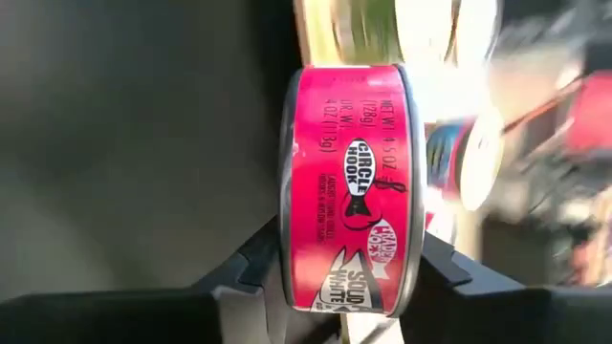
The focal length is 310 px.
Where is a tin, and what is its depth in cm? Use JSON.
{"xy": [354, 182], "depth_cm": 7.1}
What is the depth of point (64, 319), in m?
0.035
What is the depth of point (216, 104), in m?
0.255
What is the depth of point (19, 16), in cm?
17.2
